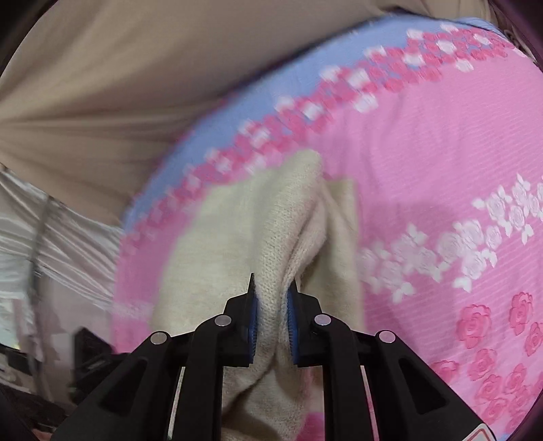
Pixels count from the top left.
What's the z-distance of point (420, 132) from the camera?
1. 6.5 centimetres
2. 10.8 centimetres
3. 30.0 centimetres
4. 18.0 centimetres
4. 18.0 centimetres
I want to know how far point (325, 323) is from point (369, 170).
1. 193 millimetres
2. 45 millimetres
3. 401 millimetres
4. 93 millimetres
1. 193 millimetres
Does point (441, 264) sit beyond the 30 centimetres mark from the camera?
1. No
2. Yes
1. No
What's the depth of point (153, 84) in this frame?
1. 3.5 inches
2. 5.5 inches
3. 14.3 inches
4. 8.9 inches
3. 14.3 inches
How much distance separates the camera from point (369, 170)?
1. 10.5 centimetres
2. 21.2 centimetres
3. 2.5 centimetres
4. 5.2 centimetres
2. 21.2 centimetres
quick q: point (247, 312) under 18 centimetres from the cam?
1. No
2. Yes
2. Yes
